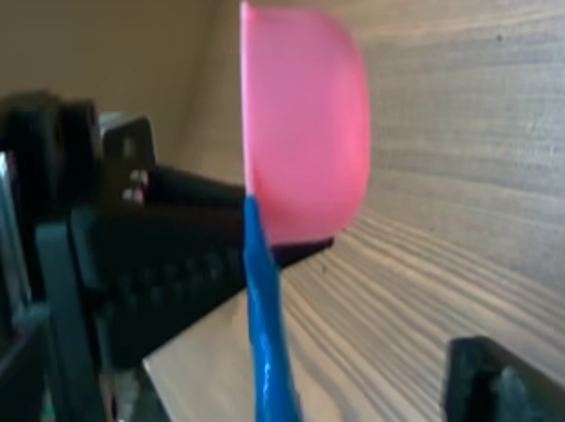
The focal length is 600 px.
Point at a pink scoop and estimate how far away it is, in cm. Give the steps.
Pixel: (304, 75)
Edges: (305, 10), (305, 240)
Size in the image = 240 - 10 = 230 px
True size ≈ 6.3 cm
Depth = focal length × true size / size in the image = 600 × 6.3 / 230 = 16.4 cm
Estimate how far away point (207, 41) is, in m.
0.838
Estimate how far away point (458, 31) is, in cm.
36.2
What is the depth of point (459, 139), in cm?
33.9
